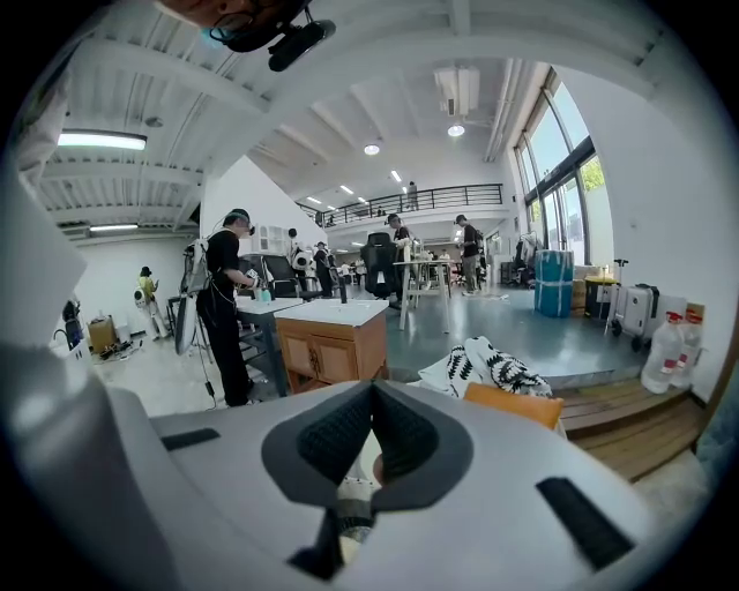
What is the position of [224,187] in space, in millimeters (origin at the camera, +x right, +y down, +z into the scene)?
(-2675, -1920, 2257)

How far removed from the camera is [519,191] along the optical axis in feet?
13.606

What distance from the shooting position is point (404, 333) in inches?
75.02

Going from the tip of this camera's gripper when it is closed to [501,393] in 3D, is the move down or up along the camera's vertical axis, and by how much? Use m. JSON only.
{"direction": "down", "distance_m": 0.355}

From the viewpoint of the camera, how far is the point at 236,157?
1.615m

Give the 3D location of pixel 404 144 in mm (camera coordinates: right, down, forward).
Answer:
(1141, -5548, 5238)

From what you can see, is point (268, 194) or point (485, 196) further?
point (485, 196)

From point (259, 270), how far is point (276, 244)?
6.165ft

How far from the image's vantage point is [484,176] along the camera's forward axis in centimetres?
516.9

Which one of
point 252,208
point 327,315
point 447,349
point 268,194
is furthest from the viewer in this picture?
point 268,194

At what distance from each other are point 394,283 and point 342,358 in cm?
174.2

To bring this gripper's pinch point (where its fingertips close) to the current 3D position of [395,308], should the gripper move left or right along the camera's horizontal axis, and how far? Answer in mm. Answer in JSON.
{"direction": "right", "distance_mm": 352}

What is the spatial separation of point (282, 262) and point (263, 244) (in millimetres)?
1727

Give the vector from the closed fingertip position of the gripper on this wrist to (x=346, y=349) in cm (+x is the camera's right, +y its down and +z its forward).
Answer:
(-12.4, 21.4, 71.7)

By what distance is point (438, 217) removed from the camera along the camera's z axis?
238.32 inches

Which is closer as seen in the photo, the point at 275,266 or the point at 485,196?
the point at 275,266

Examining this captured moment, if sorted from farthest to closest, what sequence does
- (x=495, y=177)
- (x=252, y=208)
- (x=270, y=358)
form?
(x=495, y=177), (x=252, y=208), (x=270, y=358)

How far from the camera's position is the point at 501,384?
587 mm

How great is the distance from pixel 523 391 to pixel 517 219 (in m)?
6.373

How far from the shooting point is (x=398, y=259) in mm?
2312

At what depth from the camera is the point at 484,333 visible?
5.576ft

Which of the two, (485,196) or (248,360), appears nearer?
(248,360)

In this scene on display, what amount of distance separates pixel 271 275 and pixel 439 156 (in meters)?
6.907

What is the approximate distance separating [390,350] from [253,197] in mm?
4088

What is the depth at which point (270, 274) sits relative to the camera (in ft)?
6.700

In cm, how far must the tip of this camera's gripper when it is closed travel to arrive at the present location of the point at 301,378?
119.1

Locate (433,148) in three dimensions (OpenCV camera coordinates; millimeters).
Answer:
(2188, -5368, 5101)
